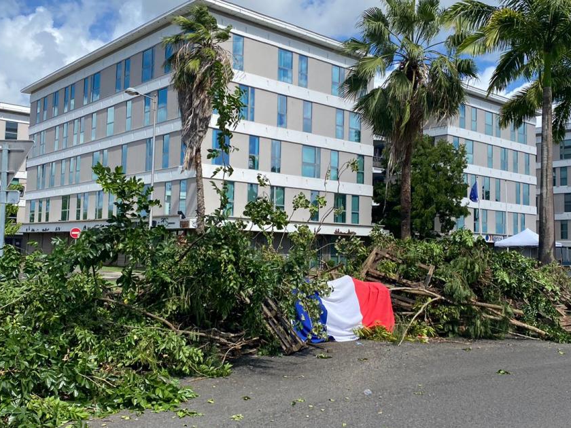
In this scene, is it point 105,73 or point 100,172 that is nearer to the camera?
point 100,172

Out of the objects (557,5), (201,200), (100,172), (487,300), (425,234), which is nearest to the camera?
(100,172)

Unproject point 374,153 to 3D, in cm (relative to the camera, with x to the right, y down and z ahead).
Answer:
(764, -519, 5191)

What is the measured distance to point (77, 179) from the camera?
46167mm

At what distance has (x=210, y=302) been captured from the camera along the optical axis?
884 centimetres

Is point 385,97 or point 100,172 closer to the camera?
point 100,172

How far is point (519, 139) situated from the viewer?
183 ft

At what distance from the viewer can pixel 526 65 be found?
803 inches

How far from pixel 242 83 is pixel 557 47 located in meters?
21.1

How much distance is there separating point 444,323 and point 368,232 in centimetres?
3084

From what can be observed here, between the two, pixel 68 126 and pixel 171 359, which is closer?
pixel 171 359

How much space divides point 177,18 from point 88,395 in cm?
2282

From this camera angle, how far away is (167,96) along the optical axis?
37.1 metres

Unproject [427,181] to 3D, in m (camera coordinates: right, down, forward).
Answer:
(9.50, -2.20, 40.37)

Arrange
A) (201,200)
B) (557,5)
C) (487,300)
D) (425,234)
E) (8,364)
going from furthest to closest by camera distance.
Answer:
(425,234), (201,200), (557,5), (487,300), (8,364)

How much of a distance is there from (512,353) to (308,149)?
30864 mm

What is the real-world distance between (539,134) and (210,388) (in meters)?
62.8

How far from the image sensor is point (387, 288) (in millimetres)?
11723

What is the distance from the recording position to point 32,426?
18.7 ft

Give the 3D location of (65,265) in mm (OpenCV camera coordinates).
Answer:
(-2689, 637, 7630)

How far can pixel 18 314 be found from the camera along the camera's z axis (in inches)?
302

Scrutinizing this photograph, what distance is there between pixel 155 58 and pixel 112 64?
18.4 ft

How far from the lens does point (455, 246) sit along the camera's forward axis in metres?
12.3
